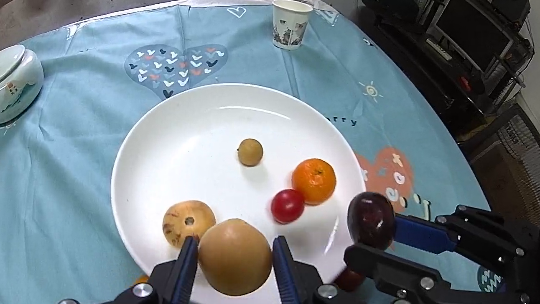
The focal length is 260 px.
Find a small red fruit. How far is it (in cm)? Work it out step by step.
Location: (288, 206)
Edge pixels: (271, 212), (304, 200)
Size in pixels = sqrt((304 - 271)^2 + (212 - 200)^2) = 35 px
Actual size ≈ 3.3 cm
Distance from the camera = focal length * actual size / size in pixels = 260 * 3.3 / 35 = 24.5 cm
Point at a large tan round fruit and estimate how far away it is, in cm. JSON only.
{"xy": [235, 256], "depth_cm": 11.1}
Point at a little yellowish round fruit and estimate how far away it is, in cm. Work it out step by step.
Location: (250, 152)
Edge pixels: (250, 138), (250, 167)
Size in pixels = 167 - 138 = 29 px
Actual size ≈ 3.0 cm
Distance from the camera = focal length * actual size / size in pixels = 260 * 3.0 / 29 = 26.9 cm
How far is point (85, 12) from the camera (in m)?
0.742
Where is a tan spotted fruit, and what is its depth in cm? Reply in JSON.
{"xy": [188, 223], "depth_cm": 20.6}
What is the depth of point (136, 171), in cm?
24.7
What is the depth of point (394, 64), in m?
0.437
